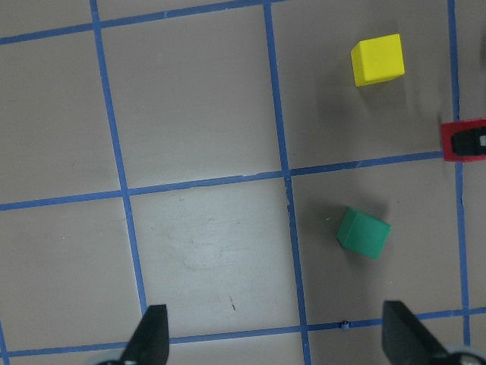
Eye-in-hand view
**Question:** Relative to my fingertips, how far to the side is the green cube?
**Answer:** 14.0 cm right.

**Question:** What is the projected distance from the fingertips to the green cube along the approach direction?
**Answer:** 30.0 cm.

